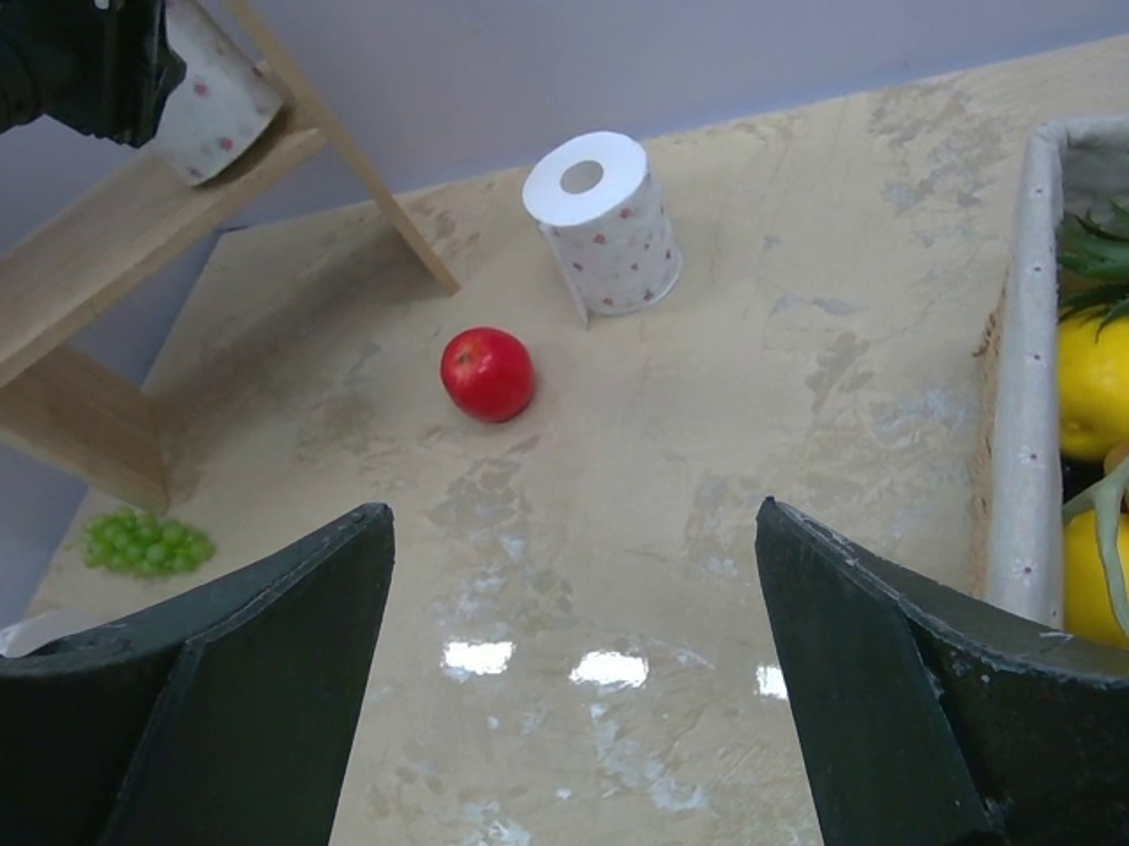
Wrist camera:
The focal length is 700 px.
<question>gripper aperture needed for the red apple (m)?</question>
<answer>0.076</answer>
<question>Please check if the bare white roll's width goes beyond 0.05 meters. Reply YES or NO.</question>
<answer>YES</answer>
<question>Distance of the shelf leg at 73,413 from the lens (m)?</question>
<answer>0.679</answer>
